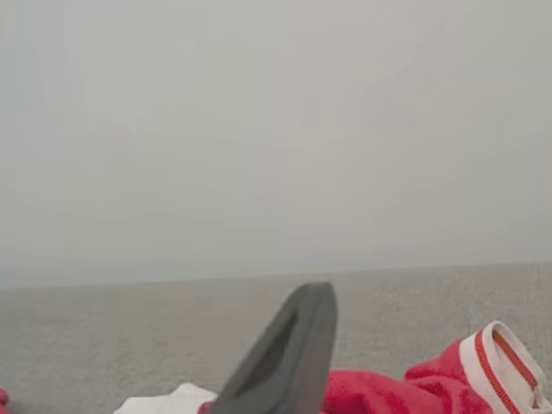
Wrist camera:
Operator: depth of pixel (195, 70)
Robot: It's roughly 55 cm from the lens.
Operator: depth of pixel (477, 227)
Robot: It's roughly 54 cm from the lens.
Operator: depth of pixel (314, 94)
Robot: It's roughly 53 cm from the lens.
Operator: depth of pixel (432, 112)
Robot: It's roughly 51 cm from the lens.
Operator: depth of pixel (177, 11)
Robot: It's roughly 54 cm from the lens.
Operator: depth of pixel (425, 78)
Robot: It's roughly 50 cm from the lens.
